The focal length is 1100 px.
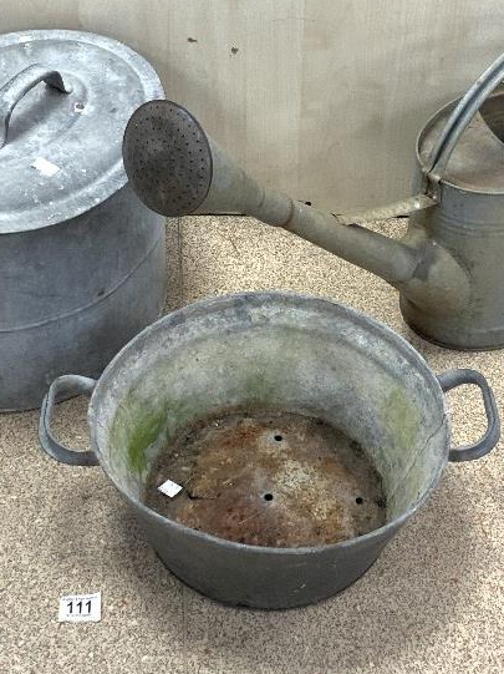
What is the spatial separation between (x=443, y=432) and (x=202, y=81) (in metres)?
0.82

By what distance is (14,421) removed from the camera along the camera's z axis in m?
1.76

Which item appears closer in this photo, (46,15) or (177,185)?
(177,185)

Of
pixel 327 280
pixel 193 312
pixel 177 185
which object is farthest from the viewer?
pixel 327 280

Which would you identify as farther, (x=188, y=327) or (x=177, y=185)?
(x=188, y=327)

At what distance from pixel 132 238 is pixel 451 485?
2.00ft

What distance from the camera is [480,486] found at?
1.67m

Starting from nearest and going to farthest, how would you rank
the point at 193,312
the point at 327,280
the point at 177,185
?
the point at 177,185 < the point at 193,312 < the point at 327,280

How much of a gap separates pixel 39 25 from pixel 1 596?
937 mm

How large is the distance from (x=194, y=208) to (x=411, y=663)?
2.17ft

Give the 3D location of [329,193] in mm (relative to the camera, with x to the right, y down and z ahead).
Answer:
(147, -273, 2079)

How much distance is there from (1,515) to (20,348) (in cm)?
25

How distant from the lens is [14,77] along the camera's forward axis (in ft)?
5.32

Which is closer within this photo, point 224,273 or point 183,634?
point 183,634

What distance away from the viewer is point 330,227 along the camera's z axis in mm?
1568

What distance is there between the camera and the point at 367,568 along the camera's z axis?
5.08 feet

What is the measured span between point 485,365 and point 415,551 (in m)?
0.38

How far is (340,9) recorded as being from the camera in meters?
1.81

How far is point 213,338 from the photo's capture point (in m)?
1.63

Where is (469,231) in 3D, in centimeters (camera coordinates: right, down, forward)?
(34, -16, 168)

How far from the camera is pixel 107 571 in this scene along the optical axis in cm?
158

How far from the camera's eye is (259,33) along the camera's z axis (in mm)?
1840

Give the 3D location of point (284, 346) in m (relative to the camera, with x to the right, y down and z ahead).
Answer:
(0.05, 0.01, 1.65)
